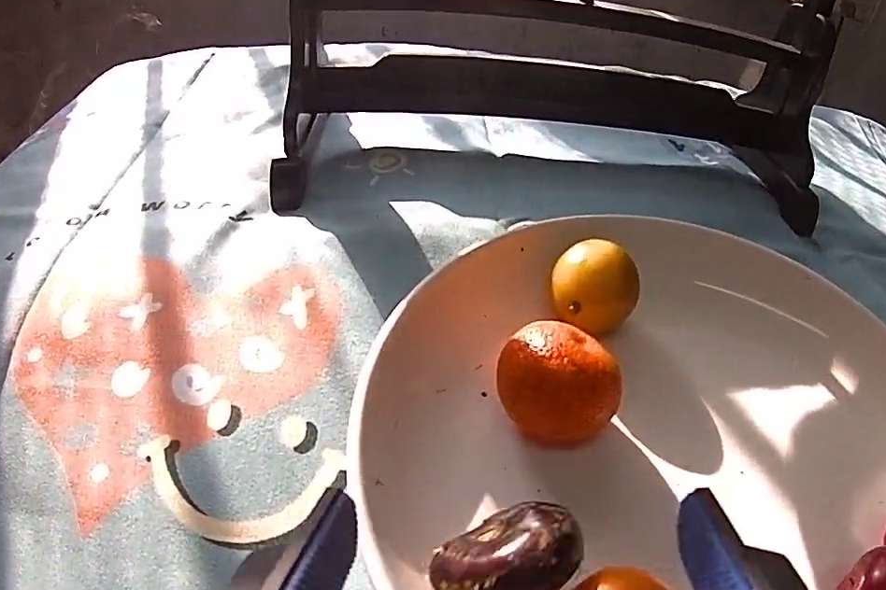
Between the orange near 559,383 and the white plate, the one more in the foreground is the orange.
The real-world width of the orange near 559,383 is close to 4cm.
